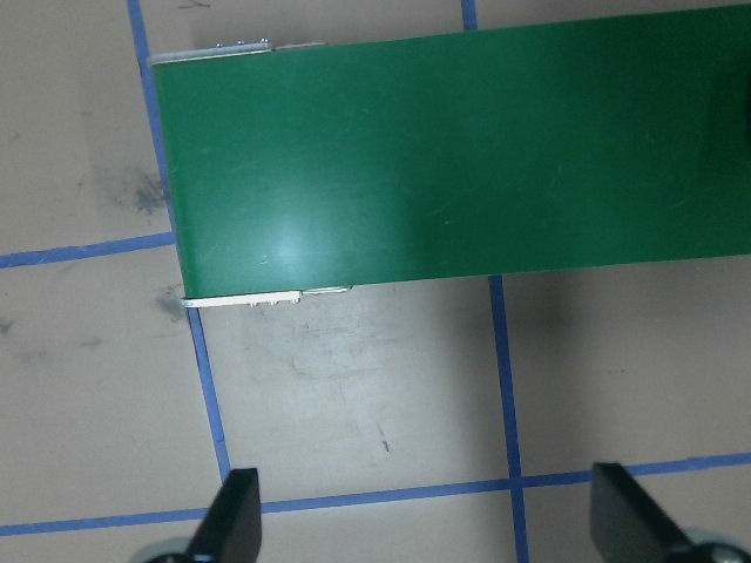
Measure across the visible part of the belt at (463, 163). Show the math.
True size: about 15.0 cm
Endpoints: (451, 34), (475, 275)
Apparent size = sqrt((475 - 451)^2 + (275 - 34)^2) = 242 px
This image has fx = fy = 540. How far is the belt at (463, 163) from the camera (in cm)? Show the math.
Depth = focal length * true size / apparent size = 540 * 15.0 / 242 = 33.5 cm
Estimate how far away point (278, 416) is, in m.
0.450
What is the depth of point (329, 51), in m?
0.336
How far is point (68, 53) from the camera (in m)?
0.411
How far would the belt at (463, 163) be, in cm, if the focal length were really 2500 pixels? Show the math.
Depth = focal length * true size / apparent size = 2500 * 15.0 / 242 = 155.0 cm
